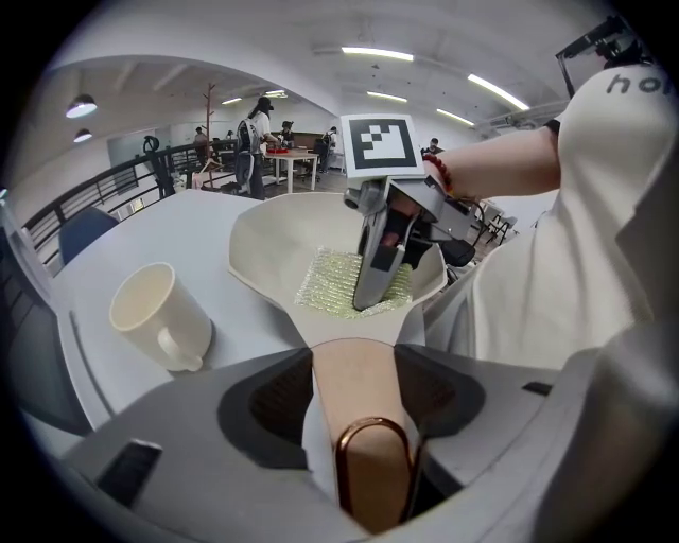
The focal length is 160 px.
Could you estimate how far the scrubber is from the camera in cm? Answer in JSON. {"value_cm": 17.6}
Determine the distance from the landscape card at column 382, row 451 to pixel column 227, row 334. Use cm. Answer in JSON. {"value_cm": null}
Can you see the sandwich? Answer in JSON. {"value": false}
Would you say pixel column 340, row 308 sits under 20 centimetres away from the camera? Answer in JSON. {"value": true}
